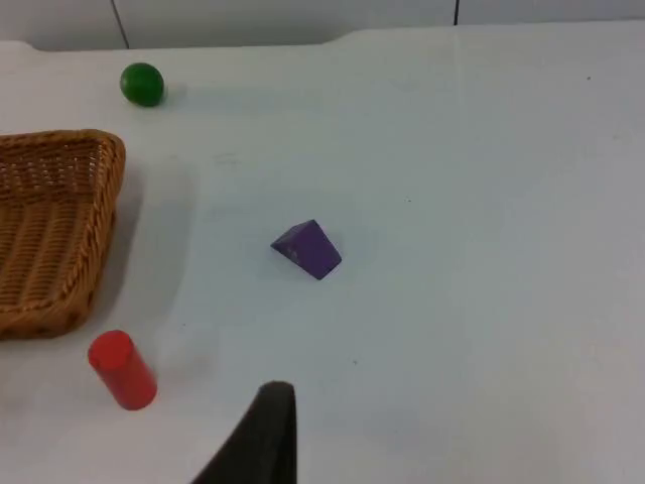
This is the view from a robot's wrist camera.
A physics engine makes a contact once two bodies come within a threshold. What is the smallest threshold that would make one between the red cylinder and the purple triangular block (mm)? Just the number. 138
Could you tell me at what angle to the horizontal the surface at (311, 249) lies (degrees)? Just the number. 58
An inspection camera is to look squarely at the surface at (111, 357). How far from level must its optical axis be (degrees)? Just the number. 88
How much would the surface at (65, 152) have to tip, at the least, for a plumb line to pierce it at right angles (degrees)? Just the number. 71
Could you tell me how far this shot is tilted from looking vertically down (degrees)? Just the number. 42
